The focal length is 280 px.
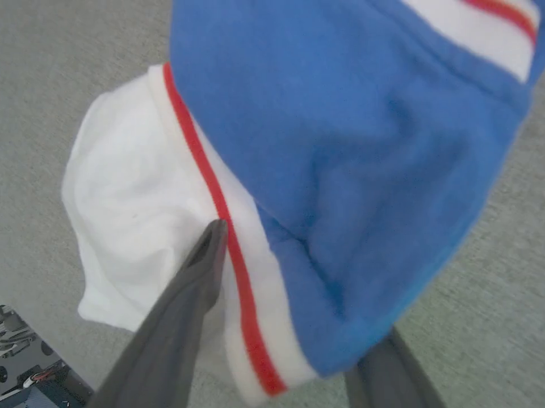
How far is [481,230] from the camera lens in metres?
0.103

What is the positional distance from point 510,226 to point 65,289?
0.199m

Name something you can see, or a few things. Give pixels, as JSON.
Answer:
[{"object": "blue cloth", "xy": [348, 141]}, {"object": "white sleeve", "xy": [133, 215]}]

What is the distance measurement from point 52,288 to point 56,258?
16mm

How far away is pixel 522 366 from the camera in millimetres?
98

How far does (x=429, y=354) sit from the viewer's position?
0.103 m

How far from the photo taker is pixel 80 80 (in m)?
0.139

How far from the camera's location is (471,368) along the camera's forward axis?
0.329ft

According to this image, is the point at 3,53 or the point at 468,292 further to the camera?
the point at 3,53

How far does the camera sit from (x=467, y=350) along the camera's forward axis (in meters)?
0.101

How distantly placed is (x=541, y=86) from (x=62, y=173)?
214mm

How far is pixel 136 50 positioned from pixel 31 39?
0.075m

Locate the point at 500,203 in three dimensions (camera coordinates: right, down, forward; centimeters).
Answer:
(8.1, 0.0, 10.2)

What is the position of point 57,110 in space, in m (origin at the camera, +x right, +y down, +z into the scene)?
(-0.115, -0.050, 0.141)

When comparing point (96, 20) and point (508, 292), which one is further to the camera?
point (96, 20)

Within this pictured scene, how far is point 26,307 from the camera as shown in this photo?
0.143 m

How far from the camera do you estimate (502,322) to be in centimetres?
10.0
